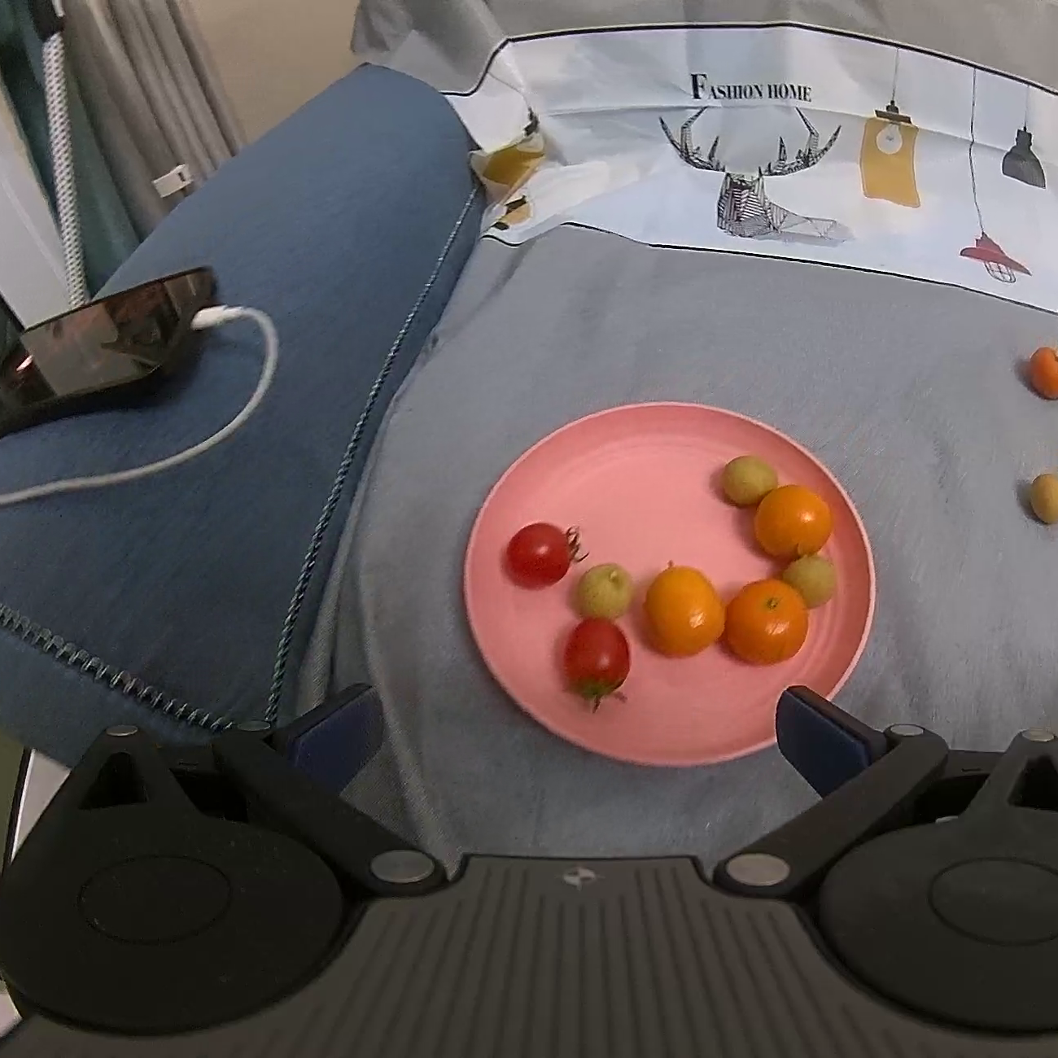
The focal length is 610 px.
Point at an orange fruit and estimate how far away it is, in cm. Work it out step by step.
Pixel: (769, 615)
Endpoints: (766, 579), (766, 663)
Size in the image = 663 - 579 = 84 px
Actual size ≈ 3.8 cm
Depth = focal length · actual size / size in the image = 610 · 3.8 / 84 = 27.6 cm
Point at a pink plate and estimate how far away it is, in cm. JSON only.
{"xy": [629, 475], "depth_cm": 32.8}
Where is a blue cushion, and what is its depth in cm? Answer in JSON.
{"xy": [159, 604], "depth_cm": 18.9}
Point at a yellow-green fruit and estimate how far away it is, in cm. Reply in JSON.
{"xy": [746, 479], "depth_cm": 30.6}
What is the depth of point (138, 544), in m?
0.186
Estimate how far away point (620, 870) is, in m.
0.060
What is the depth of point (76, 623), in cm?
16.1
